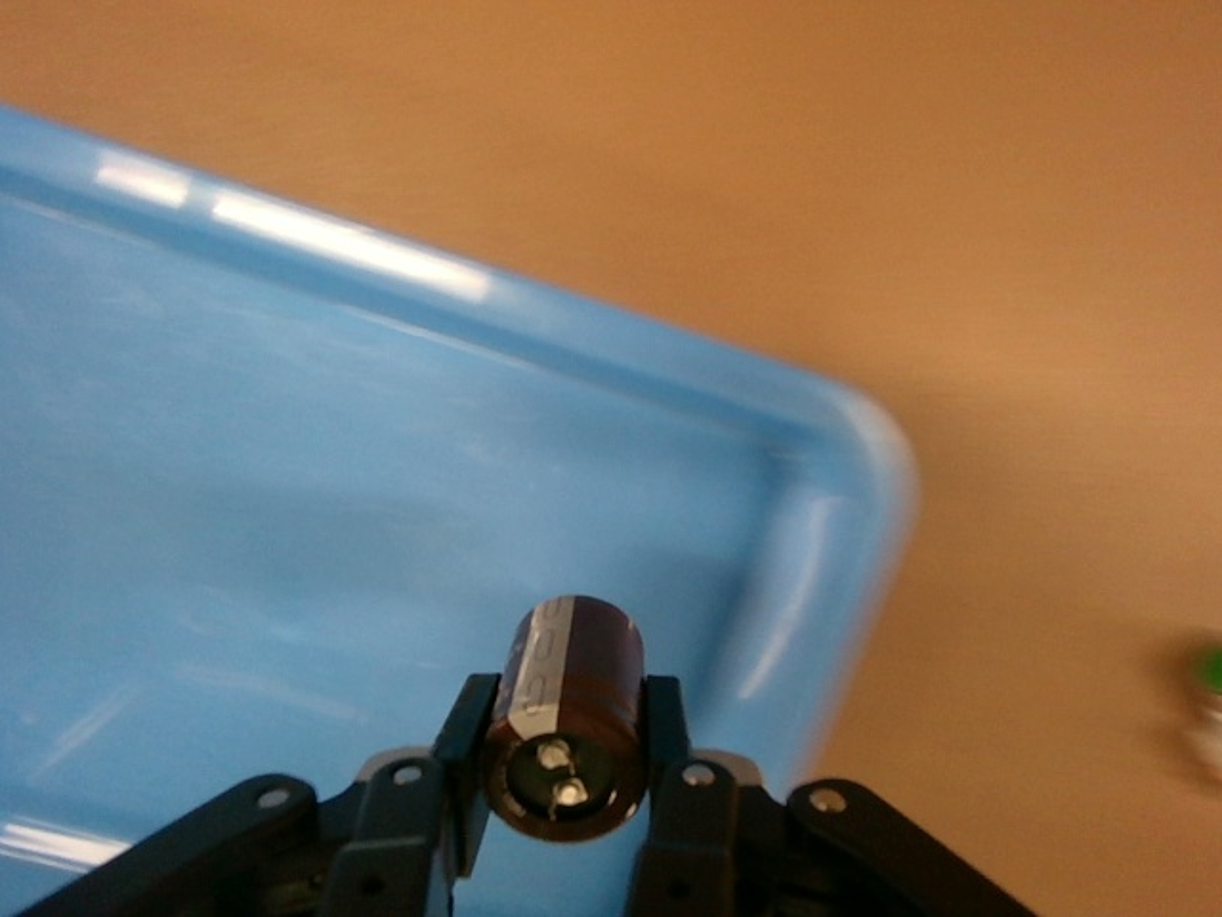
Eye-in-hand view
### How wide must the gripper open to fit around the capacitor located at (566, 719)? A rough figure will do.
0.03 m wide.

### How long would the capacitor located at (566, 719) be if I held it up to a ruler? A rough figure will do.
I make the capacitor located at (566, 719) about 0.05 m.

